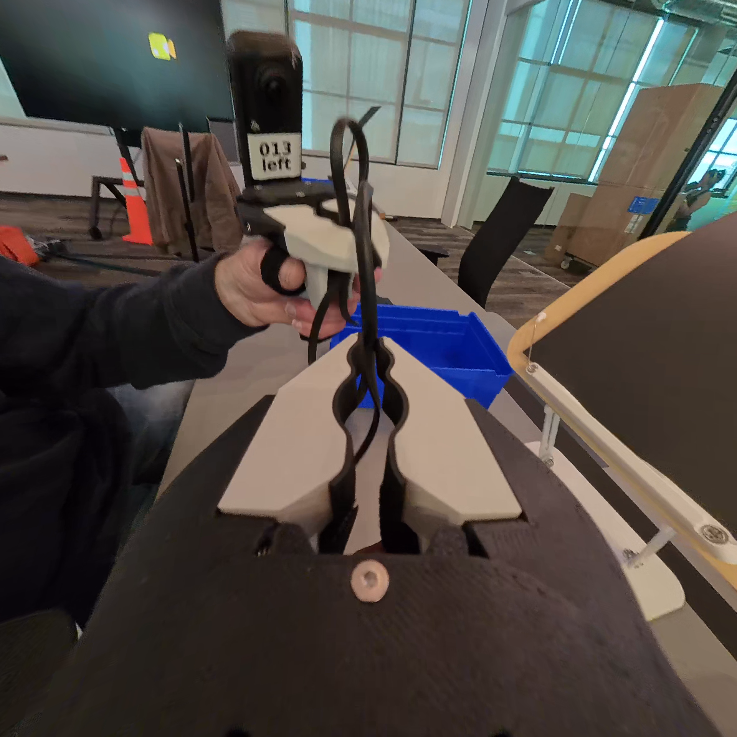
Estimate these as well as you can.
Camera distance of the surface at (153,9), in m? Approximately 2.432 metres.
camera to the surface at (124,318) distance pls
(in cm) Approximately 31.7 centimetres.
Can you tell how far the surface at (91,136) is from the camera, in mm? Approximately 3751 millimetres.
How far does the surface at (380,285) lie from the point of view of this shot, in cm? Approximately 102.1 centimetres.
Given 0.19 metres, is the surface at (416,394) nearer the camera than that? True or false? True.
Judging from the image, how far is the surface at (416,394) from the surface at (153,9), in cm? Approximately 405.1 centimetres.
